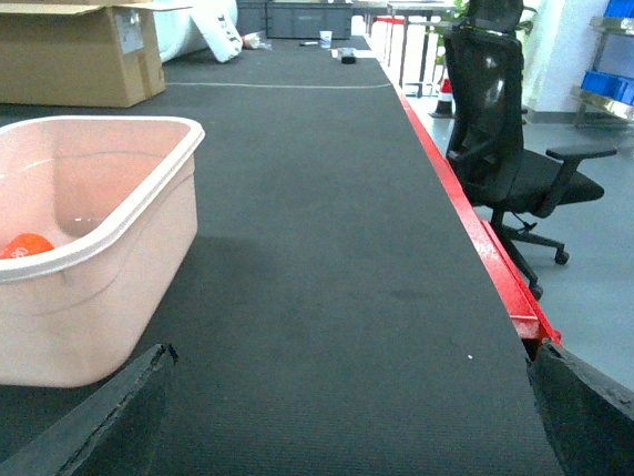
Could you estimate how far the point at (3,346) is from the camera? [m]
0.312 metres or so.

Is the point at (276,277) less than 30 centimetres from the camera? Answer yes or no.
no

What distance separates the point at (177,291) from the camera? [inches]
Approximately 19.0 inches.

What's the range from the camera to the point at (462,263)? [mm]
Around 545 millimetres.

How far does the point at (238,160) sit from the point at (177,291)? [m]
Roughly 0.438 metres in a straight line.

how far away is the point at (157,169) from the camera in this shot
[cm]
Roughly 39.1 centimetres from the viewpoint.

